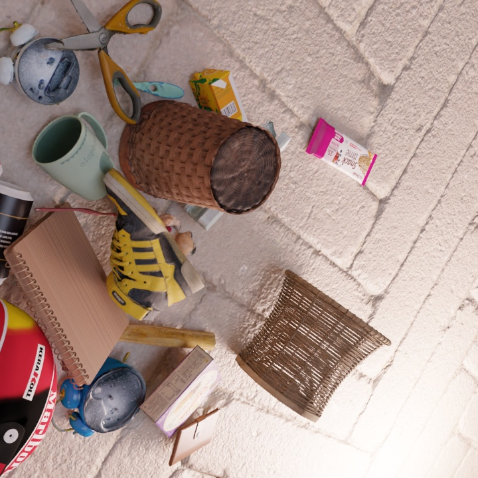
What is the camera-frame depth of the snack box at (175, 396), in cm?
106.2
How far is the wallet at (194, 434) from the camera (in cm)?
114.9
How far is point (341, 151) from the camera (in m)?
1.164
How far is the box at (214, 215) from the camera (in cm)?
98.2
